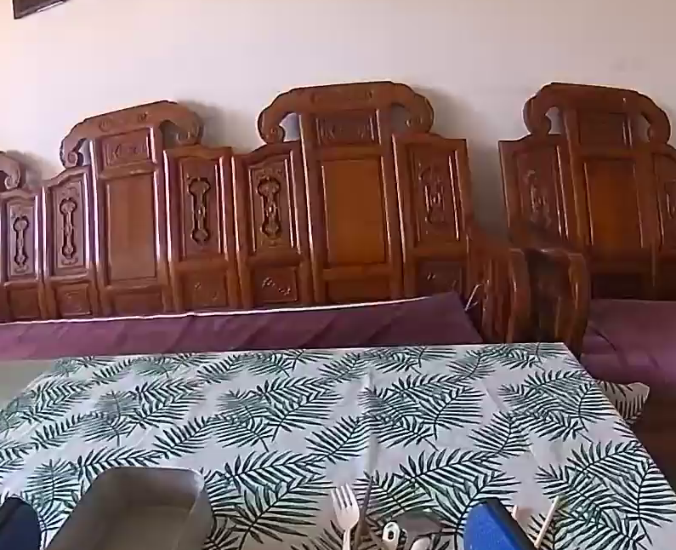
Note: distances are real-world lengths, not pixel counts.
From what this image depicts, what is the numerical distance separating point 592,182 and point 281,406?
123.8 cm

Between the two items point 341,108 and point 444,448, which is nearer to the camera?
point 444,448

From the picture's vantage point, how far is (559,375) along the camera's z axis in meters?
0.76

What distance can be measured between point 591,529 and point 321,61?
144.9cm

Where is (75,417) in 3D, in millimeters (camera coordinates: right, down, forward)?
(-396, 209, 700)

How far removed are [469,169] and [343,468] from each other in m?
1.15

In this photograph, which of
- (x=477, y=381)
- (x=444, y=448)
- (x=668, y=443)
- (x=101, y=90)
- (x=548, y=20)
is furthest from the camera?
(x=101, y=90)

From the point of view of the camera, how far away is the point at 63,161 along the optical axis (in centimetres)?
161.4

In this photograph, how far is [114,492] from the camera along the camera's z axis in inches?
18.81

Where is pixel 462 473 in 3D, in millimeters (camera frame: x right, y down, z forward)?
(144, 214, 543)

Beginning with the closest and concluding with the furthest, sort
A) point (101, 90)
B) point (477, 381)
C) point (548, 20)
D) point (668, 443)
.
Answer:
point (477, 381) < point (668, 443) < point (548, 20) < point (101, 90)

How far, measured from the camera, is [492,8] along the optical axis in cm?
145.0

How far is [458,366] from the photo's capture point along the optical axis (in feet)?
2.68

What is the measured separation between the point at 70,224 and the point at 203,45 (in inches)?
29.60

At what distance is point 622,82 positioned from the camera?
1452mm

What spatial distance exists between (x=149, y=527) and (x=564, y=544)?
41.7 cm

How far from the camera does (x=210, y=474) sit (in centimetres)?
56.1

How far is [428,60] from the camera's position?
1.51m

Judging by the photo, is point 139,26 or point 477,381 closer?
point 477,381

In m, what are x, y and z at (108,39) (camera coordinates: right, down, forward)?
(-0.737, -0.839, 1.548)

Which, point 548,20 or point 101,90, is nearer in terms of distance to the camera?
point 548,20

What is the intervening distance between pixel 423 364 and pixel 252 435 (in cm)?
31.6

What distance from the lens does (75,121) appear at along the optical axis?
5.306 ft
